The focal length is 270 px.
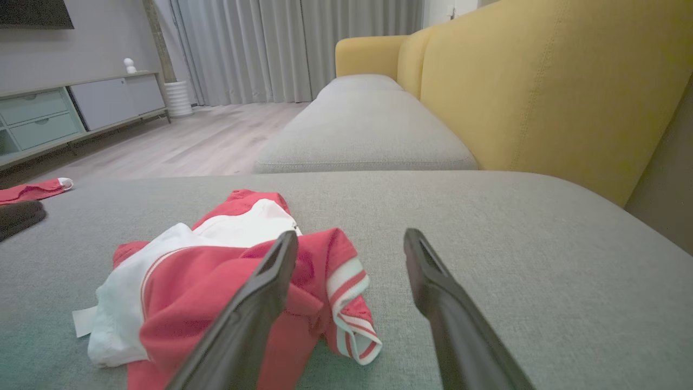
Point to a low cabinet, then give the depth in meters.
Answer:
(70, 108), 1.758 meters

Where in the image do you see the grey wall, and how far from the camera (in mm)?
[98, 37], 2233 mm

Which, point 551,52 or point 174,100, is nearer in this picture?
point 551,52

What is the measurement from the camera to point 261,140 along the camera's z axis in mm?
2030

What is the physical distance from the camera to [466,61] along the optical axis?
0.781 metres

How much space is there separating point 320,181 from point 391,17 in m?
3.497

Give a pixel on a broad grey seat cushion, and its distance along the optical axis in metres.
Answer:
(488, 227), 0.290 metres

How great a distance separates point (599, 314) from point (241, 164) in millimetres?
1660

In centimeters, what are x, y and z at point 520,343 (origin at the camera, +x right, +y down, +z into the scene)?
(11.9, 8.7, 18.1)

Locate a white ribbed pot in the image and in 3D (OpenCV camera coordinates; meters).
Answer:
(178, 98), at (-1.852, -1.302, 2.893)

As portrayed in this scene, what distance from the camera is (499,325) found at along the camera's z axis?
192mm

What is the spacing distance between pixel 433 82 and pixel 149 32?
3286 millimetres

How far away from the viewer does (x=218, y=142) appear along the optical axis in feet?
6.609

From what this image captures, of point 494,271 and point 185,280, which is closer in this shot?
point 185,280

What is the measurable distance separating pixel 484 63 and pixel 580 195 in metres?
0.451

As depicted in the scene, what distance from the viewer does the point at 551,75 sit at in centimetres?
46.2

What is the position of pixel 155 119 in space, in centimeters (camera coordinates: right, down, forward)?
(-212.3, -108.0, 289.8)

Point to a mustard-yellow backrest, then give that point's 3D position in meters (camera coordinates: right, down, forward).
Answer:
(541,97), at (0.361, -0.222, 0.486)

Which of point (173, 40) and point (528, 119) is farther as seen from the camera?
point (173, 40)

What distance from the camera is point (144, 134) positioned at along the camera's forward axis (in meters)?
2.395

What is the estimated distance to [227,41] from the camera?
3257 mm

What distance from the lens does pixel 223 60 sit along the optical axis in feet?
11.034
